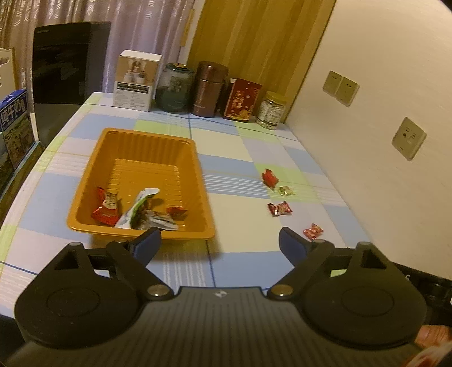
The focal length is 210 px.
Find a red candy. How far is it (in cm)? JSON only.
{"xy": [270, 180], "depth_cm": 52.5}
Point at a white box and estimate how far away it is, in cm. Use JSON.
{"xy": [137, 68], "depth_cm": 56.1}
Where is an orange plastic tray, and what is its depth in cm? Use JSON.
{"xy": [127, 161], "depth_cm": 45.3}
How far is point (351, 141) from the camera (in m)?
0.59
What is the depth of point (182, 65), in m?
0.65
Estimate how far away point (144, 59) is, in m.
0.55
